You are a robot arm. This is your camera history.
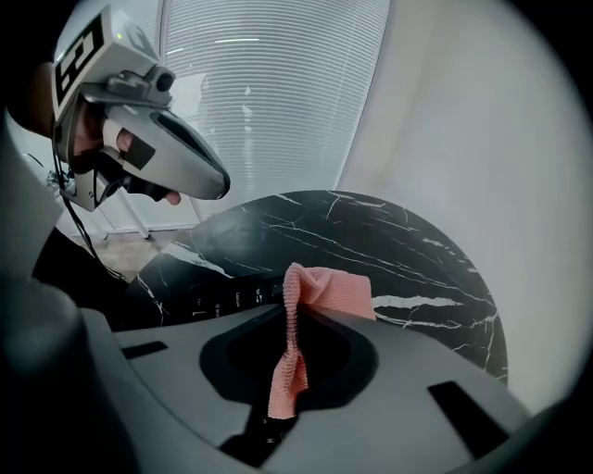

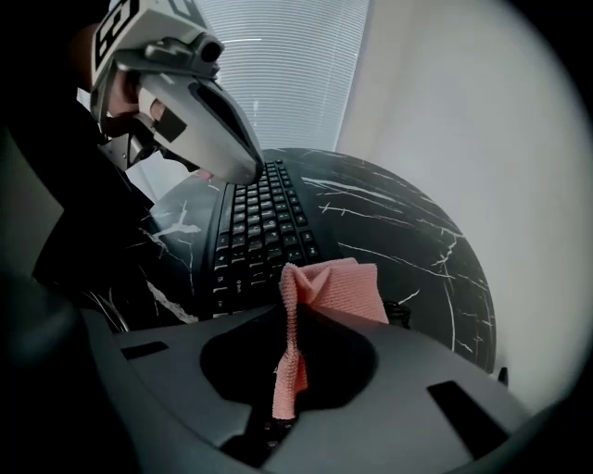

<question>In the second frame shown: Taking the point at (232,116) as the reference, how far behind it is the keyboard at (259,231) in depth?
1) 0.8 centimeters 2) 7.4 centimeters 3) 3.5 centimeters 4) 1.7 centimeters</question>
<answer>2</answer>
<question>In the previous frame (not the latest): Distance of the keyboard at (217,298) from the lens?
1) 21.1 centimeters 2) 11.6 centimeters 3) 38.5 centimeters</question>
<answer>2</answer>
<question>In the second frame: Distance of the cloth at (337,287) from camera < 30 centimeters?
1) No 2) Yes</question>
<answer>2</answer>
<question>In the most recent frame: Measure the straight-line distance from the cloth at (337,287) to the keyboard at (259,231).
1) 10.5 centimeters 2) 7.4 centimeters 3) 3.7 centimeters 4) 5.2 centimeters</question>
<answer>1</answer>
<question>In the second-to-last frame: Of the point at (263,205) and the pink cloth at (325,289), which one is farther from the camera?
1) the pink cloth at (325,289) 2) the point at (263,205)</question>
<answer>2</answer>
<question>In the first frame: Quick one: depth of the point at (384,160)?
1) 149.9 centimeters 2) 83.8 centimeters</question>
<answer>2</answer>
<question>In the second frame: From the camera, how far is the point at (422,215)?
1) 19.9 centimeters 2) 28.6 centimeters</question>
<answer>2</answer>
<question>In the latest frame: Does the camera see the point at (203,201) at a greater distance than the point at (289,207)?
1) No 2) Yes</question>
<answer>2</answer>
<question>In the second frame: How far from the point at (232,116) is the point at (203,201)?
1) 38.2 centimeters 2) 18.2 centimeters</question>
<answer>2</answer>
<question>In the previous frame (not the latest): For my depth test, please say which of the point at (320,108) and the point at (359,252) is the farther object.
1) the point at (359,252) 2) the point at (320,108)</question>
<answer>2</answer>
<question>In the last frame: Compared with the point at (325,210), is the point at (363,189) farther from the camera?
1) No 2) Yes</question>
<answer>2</answer>
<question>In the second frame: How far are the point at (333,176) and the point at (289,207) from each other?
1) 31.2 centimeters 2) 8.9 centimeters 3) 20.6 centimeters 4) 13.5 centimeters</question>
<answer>3</answer>
